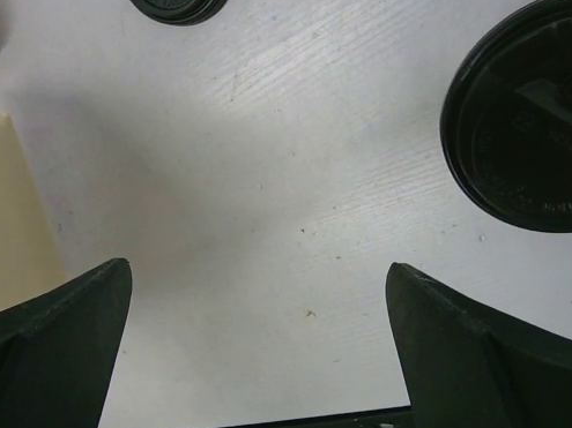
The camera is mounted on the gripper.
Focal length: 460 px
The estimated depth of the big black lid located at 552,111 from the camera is 0.166m.
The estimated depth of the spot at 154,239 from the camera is 0.407m.
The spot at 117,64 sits 0.349m from the camera.
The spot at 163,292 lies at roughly 0.430m from the camera.
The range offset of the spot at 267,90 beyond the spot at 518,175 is 0.140m.
